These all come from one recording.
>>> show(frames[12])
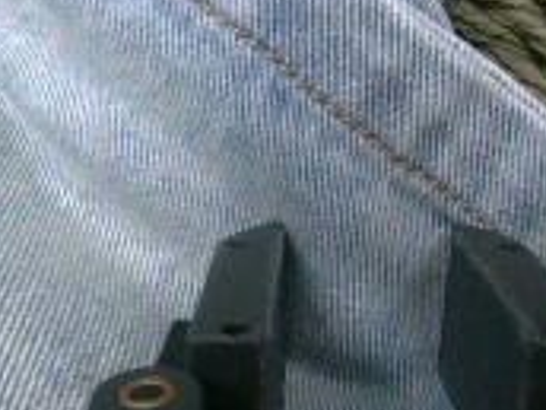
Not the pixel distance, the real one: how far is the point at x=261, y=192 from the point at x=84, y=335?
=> 33 mm
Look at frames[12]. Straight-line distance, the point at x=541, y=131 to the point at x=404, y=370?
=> 38 mm
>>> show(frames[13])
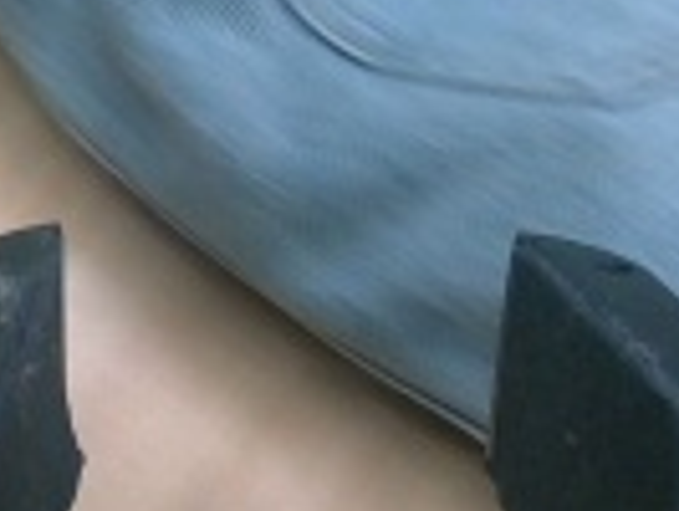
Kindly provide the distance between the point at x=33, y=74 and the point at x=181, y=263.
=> 41 mm
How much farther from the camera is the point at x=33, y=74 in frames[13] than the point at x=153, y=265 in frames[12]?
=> 85 mm
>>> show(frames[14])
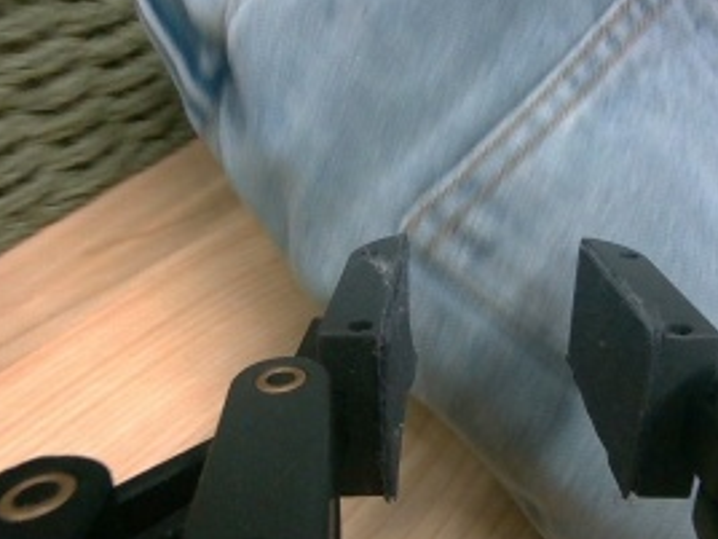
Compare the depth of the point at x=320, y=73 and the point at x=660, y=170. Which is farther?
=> the point at x=320, y=73
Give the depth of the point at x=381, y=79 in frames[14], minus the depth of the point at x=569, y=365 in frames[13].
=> 39 mm
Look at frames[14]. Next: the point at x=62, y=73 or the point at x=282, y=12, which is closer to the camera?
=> the point at x=282, y=12
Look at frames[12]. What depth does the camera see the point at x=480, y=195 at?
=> 93 mm
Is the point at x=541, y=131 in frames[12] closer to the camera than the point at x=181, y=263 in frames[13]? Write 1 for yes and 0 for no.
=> 1
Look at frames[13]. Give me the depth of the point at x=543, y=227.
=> 151 mm
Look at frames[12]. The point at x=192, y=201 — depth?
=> 106 mm
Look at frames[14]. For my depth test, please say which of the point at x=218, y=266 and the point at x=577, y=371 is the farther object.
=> the point at x=218, y=266
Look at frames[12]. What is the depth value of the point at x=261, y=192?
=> 103 mm
